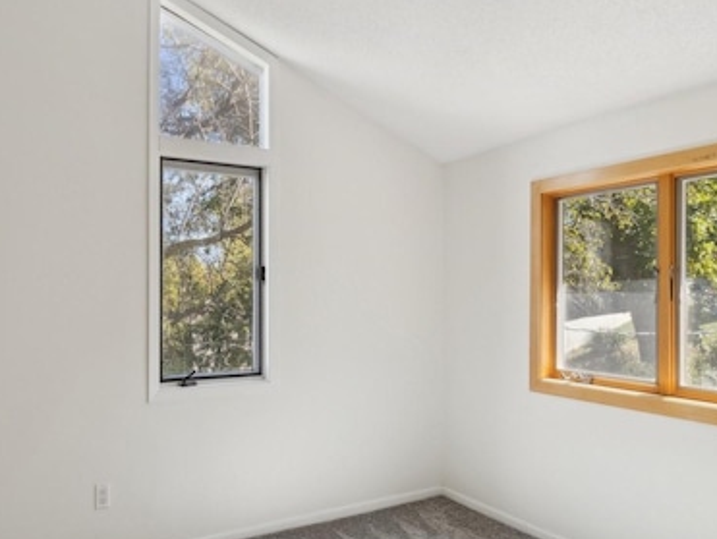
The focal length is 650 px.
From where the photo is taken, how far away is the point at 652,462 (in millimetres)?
2974

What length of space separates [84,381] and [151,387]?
32cm

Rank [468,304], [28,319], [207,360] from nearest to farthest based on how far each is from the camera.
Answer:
[28,319] → [207,360] → [468,304]

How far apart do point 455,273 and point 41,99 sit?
2.54 m

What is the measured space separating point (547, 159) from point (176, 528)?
2745 millimetres

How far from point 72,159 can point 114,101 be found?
1.20ft

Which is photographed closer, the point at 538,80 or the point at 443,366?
the point at 538,80

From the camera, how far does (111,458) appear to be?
3.05 metres

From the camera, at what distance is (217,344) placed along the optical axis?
3.49 metres

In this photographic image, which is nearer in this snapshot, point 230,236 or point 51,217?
point 51,217

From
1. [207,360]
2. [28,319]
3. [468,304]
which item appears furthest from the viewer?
[468,304]

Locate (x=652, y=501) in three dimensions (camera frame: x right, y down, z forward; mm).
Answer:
(1329, 1058, 2953)

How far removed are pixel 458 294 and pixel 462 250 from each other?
28 cm

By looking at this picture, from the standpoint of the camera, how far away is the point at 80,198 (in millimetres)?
3043

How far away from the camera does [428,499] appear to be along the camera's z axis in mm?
4104

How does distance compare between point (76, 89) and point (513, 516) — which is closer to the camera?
point (76, 89)

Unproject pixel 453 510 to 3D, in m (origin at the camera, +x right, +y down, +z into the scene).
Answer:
(0.57, 1.48, 3.90)

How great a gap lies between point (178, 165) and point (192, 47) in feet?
2.13

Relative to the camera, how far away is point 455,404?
418cm

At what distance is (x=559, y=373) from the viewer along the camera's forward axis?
3.58 meters

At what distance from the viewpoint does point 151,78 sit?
3.29 meters

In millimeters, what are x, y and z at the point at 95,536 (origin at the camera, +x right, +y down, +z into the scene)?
(-1266, 1285, 2985)

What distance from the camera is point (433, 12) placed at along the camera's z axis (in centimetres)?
290
